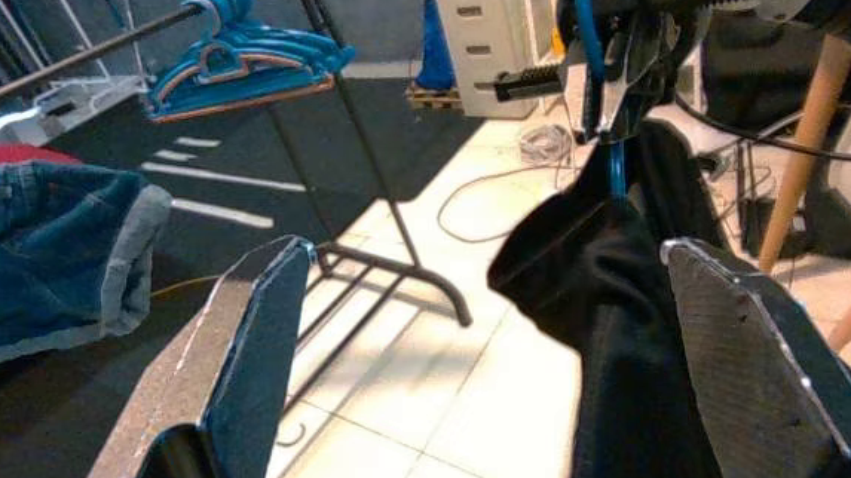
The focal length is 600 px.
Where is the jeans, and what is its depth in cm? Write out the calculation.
Position in the image: (51, 256)
Edges: (60, 165), (60, 348)
Size in pixels = 348 - 165 = 183 px
Actual size ≈ 23.9 cm
Distance from the camera = focal length * actual size / size in pixels = 600 * 23.9 / 183 = 78.4 cm
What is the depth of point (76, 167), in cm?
75.6
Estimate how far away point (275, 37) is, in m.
0.984
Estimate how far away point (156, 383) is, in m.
0.070
